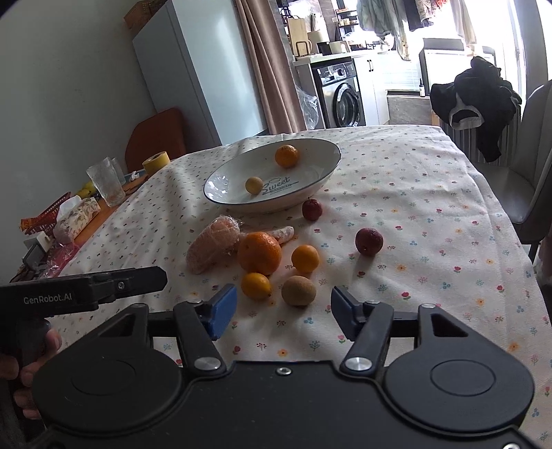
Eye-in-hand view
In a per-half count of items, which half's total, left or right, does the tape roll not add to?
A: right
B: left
A
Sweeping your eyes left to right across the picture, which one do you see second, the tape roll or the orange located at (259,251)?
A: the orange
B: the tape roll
A
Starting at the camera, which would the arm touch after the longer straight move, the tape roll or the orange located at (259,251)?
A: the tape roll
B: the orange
A
